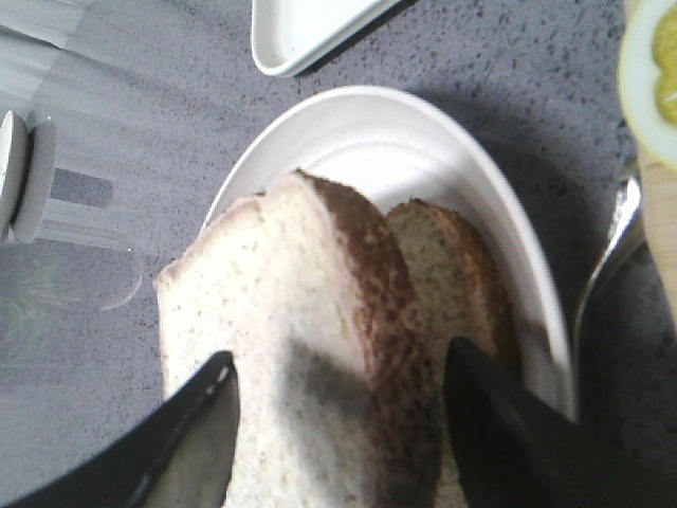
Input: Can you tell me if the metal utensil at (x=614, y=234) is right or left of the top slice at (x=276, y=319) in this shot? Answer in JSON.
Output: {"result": "right"}
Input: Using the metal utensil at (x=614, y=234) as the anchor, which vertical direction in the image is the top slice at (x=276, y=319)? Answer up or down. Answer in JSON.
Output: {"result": "down"}
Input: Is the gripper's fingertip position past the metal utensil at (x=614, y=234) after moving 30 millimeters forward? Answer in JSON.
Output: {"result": true}
